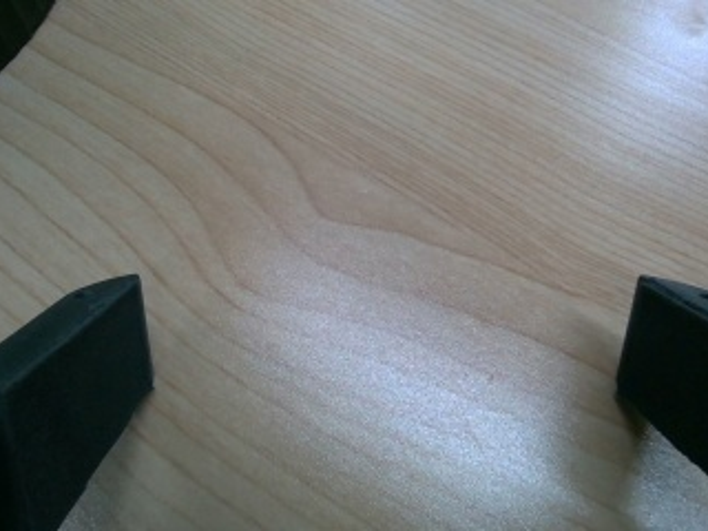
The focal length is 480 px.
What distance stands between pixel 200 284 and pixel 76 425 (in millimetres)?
46

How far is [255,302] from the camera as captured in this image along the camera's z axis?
105mm

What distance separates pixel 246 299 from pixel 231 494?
39 millimetres

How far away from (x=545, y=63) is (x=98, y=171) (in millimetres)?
125

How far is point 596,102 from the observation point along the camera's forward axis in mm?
132

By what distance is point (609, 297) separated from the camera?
108 mm

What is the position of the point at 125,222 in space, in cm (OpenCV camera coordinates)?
(-5.4, -1.0, 11.3)

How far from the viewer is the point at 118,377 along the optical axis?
0.073 m

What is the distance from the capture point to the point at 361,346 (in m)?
0.101

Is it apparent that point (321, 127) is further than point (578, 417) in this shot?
Yes

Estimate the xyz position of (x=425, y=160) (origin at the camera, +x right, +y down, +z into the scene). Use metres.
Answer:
(0.018, -0.027, 0.123)

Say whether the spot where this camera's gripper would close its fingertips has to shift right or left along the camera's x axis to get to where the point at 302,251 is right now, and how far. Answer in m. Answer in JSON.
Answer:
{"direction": "left", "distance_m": 0.017}

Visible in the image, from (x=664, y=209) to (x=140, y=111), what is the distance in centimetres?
13.6

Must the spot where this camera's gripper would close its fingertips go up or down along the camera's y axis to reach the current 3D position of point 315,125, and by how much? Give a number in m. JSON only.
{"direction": "up", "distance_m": 0.044}

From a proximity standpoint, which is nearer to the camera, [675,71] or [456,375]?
[456,375]

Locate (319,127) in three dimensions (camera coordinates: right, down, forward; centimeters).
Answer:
(-0.9, -3.6, 12.6)

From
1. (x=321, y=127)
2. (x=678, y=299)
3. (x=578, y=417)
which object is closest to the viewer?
(x=678, y=299)

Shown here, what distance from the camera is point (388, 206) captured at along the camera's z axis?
0.116 metres

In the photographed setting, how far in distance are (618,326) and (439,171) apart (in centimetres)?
5.4

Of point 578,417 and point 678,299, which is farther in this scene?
point 578,417

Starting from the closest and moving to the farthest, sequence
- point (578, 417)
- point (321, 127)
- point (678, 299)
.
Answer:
point (678, 299) → point (578, 417) → point (321, 127)

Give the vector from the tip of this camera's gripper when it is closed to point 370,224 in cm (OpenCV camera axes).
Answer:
(-0.2, -1.6, 0.1)

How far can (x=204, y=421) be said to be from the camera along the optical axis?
0.094m

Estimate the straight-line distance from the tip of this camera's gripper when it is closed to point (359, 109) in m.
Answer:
0.051

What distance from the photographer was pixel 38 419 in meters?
0.057

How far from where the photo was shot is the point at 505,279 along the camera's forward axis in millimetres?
109

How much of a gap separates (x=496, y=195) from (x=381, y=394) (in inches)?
2.22
